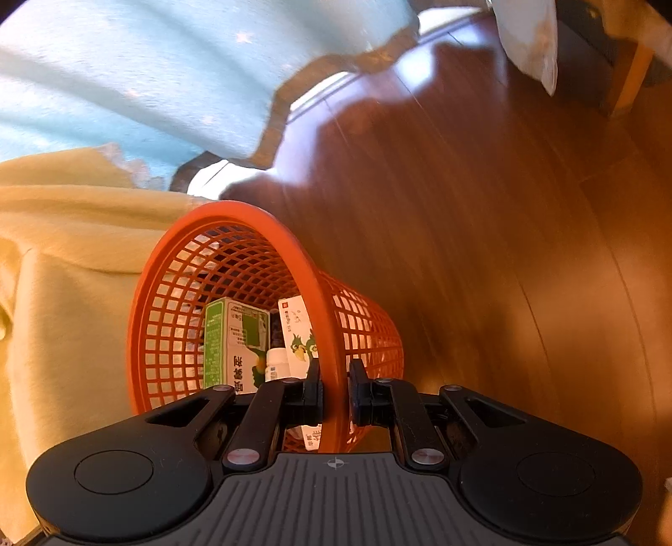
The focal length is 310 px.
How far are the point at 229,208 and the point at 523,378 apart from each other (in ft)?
1.368

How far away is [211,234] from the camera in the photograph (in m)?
0.215

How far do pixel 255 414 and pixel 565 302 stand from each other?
1.440 ft

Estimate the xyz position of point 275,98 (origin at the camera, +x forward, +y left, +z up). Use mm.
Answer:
(504, 107, 366)

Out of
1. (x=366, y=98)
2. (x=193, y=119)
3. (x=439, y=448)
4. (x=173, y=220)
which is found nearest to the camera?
(x=439, y=448)

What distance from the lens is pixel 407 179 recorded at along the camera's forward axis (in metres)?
0.481

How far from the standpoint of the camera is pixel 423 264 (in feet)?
1.501

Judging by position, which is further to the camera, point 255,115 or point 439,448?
point 255,115

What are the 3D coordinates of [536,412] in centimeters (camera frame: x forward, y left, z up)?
(35.7, -28.8, -16.8)

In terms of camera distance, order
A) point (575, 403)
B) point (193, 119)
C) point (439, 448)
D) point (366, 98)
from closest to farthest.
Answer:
point (439, 448), point (575, 403), point (193, 119), point (366, 98)

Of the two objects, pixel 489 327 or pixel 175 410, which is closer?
pixel 175 410

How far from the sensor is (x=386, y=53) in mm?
429

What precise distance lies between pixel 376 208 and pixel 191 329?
36.5cm

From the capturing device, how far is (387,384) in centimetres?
10.1

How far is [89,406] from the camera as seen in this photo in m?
0.283

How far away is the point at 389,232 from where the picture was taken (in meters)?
0.489

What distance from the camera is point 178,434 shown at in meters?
0.062

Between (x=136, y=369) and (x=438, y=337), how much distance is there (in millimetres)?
383

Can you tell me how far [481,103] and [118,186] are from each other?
0.618 meters

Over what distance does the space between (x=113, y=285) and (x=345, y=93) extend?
55.3 centimetres

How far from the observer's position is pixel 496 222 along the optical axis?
407 millimetres

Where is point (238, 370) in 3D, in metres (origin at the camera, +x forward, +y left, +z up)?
(0.225, 0.071, -0.058)
